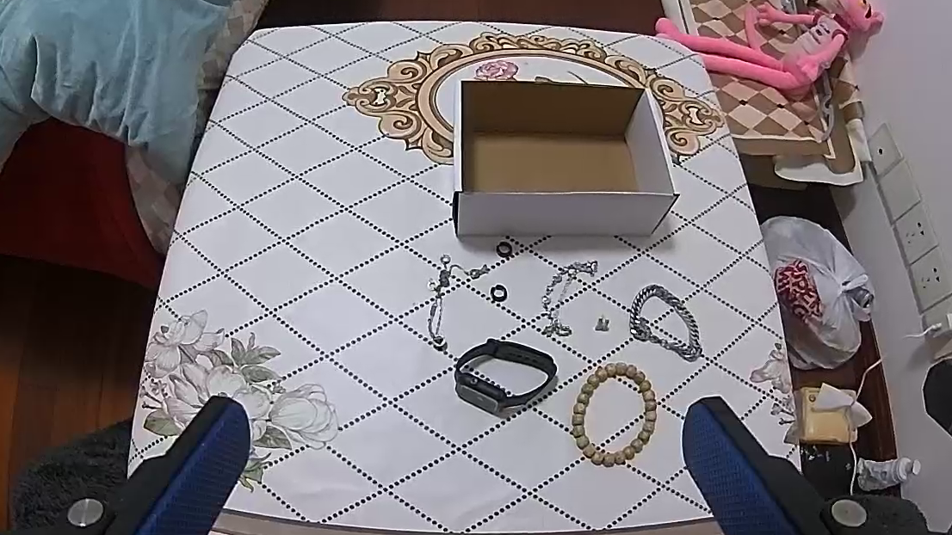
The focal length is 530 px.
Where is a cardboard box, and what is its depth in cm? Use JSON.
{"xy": [547, 156], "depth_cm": 49.5}
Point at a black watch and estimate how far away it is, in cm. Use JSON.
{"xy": [475, 390], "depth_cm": 38.9}
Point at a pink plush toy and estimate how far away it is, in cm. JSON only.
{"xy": [843, 13], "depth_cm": 73.1}
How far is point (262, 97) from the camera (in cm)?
52.6
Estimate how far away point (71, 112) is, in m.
0.415
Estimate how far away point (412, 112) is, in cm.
52.0
